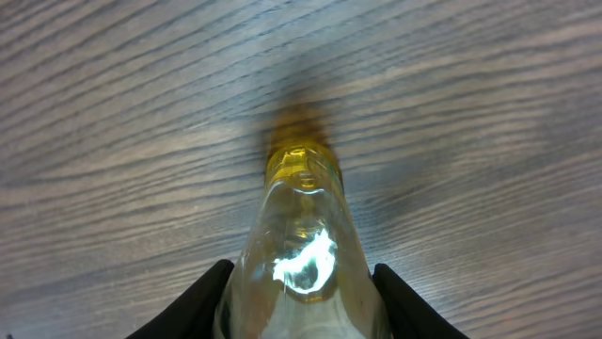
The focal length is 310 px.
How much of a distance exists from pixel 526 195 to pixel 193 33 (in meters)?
0.22

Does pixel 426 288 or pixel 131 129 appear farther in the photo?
pixel 426 288

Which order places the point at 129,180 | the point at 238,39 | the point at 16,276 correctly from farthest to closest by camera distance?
the point at 16,276 > the point at 129,180 > the point at 238,39

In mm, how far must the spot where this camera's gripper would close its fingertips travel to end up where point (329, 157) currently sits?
99

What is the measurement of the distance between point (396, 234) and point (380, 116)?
0.08m

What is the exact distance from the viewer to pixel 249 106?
176 mm

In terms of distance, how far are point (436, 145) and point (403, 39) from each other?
0.212 feet

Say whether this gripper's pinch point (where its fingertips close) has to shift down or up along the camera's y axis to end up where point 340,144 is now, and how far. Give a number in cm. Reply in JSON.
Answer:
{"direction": "up", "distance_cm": 4.9}

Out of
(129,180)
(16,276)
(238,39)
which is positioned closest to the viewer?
(238,39)

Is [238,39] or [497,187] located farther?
[497,187]

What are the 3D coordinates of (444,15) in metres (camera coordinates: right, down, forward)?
(0.076, -0.082, 0.161)

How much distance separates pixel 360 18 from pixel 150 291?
223 mm

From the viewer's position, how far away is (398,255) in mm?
207

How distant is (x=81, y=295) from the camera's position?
0.708 feet

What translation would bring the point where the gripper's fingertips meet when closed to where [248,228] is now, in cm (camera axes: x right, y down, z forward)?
(-3.4, 0.4, 10.5)

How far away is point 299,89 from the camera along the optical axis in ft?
0.57

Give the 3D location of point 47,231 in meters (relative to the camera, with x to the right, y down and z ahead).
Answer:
(-0.168, 0.040, 0.200)

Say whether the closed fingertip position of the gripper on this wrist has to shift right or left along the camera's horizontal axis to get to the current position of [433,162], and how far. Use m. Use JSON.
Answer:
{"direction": "right", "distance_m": 0.081}

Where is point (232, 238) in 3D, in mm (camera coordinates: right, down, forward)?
(-46, 45, 202)

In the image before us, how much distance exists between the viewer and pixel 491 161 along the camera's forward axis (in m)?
0.19

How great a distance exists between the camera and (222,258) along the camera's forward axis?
20.7 cm

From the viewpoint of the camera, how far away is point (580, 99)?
17.5 centimetres

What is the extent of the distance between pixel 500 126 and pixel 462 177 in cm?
3.7

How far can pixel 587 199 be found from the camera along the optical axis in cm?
19.5

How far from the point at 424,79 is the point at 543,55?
2.60 inches

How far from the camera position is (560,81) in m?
0.17

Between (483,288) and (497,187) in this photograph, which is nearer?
(497,187)
